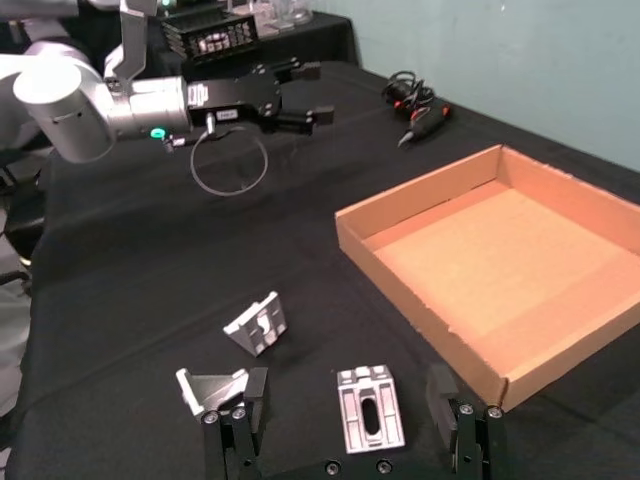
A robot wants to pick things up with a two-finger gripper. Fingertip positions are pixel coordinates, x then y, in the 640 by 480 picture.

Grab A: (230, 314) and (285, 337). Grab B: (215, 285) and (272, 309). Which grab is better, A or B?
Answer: A

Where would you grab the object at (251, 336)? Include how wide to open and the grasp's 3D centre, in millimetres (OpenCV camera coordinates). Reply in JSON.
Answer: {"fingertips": [[223, 371], [306, 302]], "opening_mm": 81, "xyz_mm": [-38, 70, 294]}

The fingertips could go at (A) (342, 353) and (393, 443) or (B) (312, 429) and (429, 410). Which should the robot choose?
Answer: B

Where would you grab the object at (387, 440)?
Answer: [[324, 412], [411, 399]]

